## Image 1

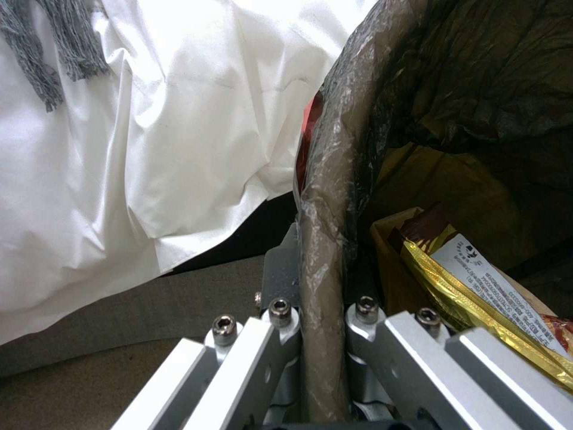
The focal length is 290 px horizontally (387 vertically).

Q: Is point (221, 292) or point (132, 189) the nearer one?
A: Point (132, 189) is nearer.
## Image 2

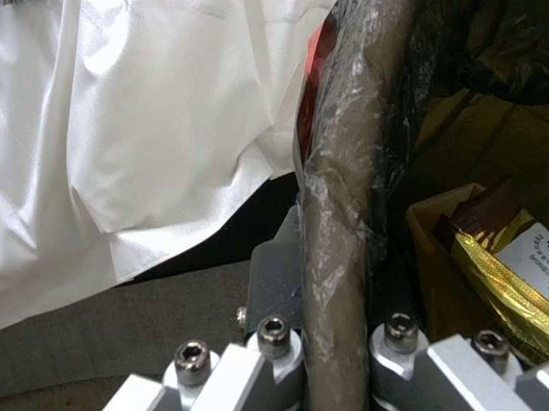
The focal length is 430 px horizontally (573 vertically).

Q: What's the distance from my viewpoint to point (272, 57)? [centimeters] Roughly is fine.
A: Approximately 28cm.
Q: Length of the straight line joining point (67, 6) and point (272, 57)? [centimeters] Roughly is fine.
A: Roughly 13cm in a straight line.
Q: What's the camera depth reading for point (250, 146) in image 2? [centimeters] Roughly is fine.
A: I'd estimate 30cm.
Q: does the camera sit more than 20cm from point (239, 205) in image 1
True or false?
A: true
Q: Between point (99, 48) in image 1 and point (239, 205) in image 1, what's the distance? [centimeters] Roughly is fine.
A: Around 17cm, point to point.
